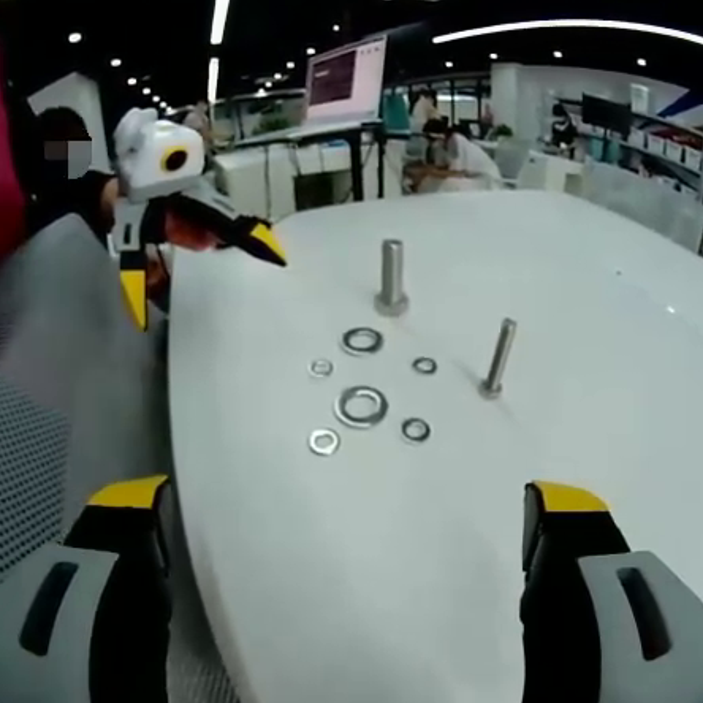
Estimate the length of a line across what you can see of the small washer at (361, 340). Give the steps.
Physical size ≈ 3.5 cm
Opposite edges: (341, 344), (381, 338)
Apparent size = √((381 - 341)² + (344 - 338)²) = 40 px
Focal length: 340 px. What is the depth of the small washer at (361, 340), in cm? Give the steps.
Distance = focal length × physical size / apparent size = 340 × 3.5 / 40 = 29.8 cm
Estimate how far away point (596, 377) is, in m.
0.218
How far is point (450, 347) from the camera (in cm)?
26.5
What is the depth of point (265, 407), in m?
0.228
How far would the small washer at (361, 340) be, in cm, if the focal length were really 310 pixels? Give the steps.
Distance = focal length × physical size / apparent size = 310 × 3.5 / 40 = 27.1 cm
